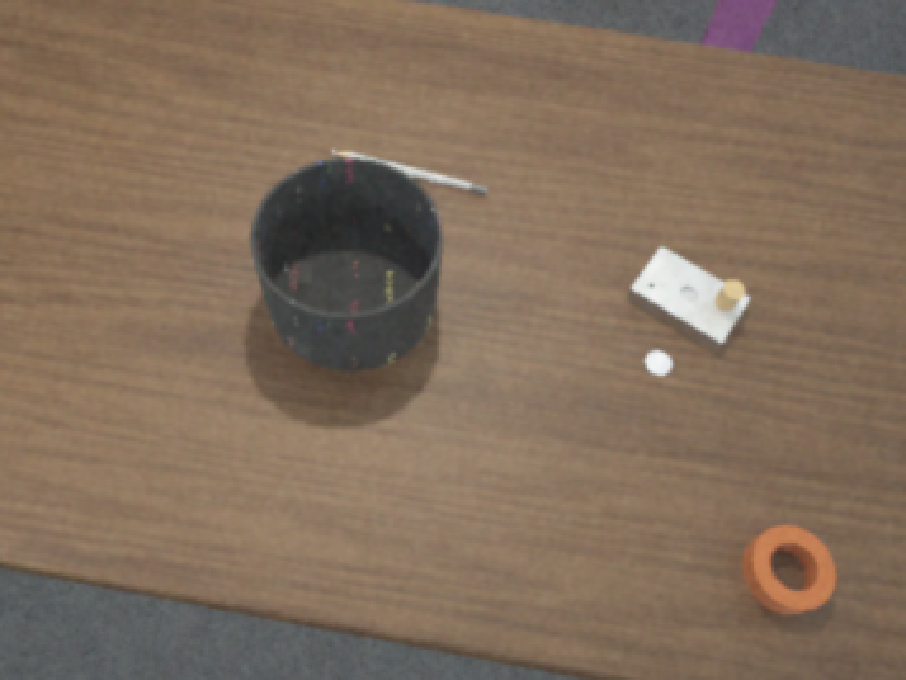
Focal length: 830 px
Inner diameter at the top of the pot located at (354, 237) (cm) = 12.8
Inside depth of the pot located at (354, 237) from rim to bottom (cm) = 8.0
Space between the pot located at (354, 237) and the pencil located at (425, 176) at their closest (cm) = 6.0
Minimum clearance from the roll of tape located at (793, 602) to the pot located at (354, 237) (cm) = 27.5
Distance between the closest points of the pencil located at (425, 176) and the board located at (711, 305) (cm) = 14.7
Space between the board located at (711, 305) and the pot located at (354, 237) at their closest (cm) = 15.3
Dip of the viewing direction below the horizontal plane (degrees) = 63
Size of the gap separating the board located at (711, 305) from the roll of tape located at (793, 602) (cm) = 14.1
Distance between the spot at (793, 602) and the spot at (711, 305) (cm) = 22.4
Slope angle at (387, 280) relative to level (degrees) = 0
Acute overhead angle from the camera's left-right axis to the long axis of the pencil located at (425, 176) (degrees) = 15
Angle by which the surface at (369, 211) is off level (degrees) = 88
